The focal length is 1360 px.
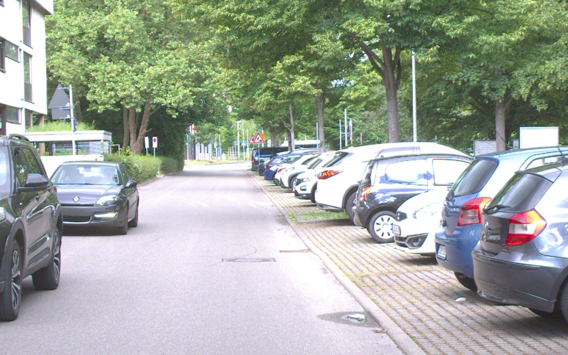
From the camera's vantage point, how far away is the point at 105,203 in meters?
26.0

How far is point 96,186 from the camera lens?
2689 cm

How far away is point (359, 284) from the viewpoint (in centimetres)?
1655

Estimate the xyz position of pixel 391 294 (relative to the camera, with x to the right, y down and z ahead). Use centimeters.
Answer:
(119, 129, 1509)

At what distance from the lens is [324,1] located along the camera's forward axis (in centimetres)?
2853

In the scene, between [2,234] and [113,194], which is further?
[113,194]

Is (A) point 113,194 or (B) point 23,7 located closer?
(A) point 113,194

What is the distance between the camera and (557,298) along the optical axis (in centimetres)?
1047

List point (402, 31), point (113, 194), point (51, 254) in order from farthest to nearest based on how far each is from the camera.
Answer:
point (402, 31), point (113, 194), point (51, 254)

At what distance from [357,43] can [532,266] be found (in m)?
24.2

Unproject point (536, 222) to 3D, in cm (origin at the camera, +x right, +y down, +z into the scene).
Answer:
(200, 35, 1071)

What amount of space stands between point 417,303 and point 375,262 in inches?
207

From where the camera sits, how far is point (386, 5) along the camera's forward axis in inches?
1111

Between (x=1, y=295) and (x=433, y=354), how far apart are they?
4154 millimetres

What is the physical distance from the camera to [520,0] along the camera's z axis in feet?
98.0

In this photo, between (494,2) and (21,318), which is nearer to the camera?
(21,318)

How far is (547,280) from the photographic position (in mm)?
10519

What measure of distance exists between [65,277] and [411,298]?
4.00 m

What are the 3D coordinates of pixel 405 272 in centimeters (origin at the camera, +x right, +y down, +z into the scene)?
(158, 122, 1766)

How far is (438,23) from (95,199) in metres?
8.71

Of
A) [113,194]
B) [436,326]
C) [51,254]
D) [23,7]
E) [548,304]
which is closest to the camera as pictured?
[548,304]

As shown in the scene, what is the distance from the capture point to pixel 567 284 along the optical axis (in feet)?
34.4

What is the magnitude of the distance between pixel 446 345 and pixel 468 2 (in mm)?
22952
